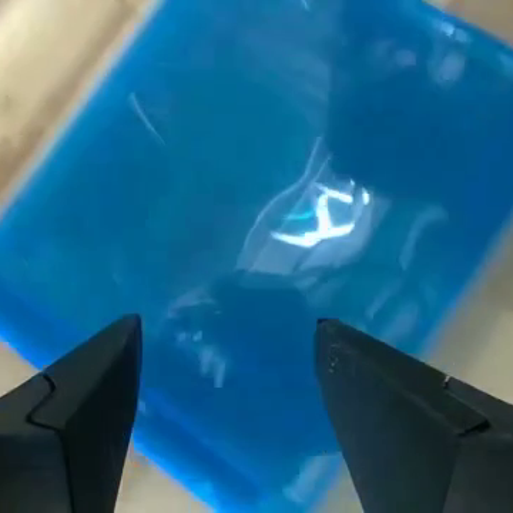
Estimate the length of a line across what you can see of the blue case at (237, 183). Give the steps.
Actual span: about 14.5 cm
Endpoints: (99, 87), (440, 325)
Apparent span = sqrt((440 - 99)^2 + (325 - 87)^2) = 416 px
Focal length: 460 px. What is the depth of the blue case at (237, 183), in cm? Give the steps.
Distance = focal length * actual span / apparent span = 460 * 14.5 / 416 = 16.0 cm
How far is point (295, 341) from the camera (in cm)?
15.3
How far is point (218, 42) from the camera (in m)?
0.167
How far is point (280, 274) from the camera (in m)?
0.156
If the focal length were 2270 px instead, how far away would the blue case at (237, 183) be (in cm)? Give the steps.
Distance = focal length * actual span / apparent span = 2270 * 14.5 / 416 = 79.1 cm
